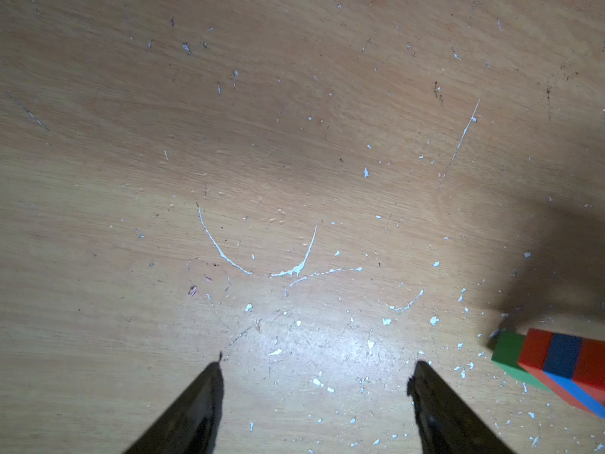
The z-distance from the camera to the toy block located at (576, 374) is 190 mm.
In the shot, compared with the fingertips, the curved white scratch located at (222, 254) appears higher.
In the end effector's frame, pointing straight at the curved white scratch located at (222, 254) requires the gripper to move down.
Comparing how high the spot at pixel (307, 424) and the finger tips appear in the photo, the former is lower.
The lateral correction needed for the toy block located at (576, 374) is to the right.
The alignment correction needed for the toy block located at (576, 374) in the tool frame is 199 mm to the right and 88 mm down.
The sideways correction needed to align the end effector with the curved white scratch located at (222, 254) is 74 mm to the left.
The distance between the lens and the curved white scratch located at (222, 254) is 210 mm.
